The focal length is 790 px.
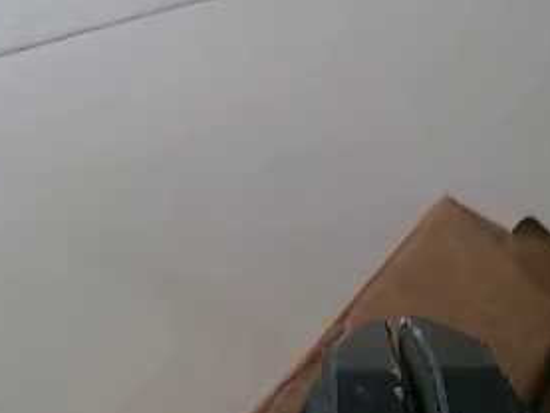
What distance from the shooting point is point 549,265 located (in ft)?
0.476

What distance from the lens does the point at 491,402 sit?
0.069 meters

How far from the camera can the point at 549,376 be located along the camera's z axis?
122 millimetres

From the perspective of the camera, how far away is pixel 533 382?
0.119 meters

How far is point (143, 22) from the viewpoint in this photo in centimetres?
30.3

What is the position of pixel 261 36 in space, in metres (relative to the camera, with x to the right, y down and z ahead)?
(-0.005, -0.067, 0.318)

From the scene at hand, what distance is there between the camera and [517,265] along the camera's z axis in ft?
0.471

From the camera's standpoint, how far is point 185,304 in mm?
202

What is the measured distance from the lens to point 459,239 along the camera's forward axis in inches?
5.81

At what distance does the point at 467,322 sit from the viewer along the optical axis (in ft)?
0.421
